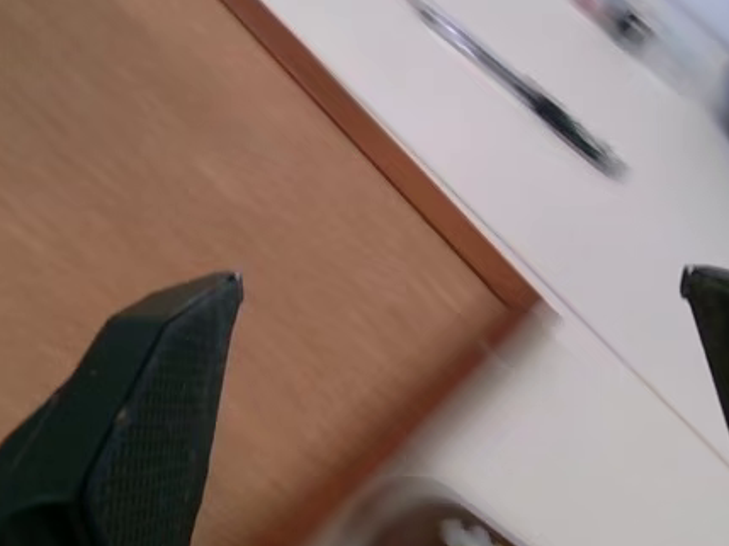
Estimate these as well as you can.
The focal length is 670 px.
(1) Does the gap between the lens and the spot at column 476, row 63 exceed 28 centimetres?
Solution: yes
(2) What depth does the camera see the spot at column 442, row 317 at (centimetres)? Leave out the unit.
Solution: 24.3
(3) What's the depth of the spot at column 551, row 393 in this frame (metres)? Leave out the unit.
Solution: 0.245
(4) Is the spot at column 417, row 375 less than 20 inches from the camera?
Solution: yes
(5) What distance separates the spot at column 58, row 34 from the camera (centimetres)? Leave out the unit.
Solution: 24.0
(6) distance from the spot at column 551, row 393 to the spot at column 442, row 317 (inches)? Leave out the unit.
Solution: 1.9
